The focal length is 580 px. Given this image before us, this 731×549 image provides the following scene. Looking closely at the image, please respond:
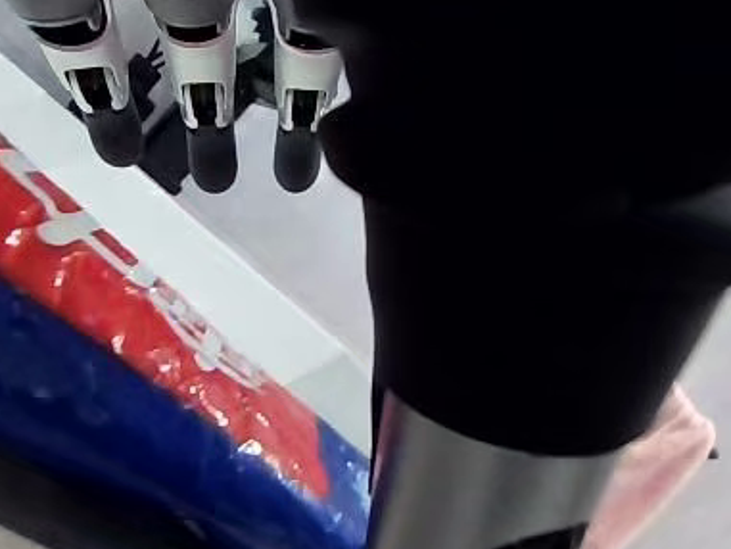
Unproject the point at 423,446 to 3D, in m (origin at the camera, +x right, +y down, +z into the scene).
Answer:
(0.007, 0.020, 0.069)

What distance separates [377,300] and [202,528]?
7.6 cm

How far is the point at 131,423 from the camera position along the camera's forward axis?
104 millimetres

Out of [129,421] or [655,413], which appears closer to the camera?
[655,413]

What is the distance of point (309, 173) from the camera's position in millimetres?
186

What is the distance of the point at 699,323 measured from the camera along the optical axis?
0.212 ft

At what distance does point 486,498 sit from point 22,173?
93mm

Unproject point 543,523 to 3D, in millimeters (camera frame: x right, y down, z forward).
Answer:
(20, 28, 68)

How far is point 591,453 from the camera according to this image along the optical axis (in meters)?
0.064

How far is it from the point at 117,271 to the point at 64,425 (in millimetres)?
29

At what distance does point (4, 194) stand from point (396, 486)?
7.7 cm

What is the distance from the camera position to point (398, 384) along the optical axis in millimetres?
68

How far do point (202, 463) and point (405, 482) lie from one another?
0.182ft

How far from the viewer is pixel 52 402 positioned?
0.094 meters

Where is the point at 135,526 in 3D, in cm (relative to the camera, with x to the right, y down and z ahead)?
(-4.5, 4.9, 11.2)

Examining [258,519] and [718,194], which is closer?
[718,194]

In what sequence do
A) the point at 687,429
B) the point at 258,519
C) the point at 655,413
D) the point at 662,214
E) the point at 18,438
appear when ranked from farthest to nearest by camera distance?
the point at 687,429, the point at 258,519, the point at 18,438, the point at 655,413, the point at 662,214

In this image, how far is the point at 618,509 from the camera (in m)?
0.869

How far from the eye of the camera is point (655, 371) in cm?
6.3

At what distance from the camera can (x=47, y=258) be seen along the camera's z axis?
9.4 cm

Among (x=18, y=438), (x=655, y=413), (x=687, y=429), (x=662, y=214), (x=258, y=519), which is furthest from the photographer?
(x=687, y=429)

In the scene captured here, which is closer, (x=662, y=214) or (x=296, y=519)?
(x=662, y=214)
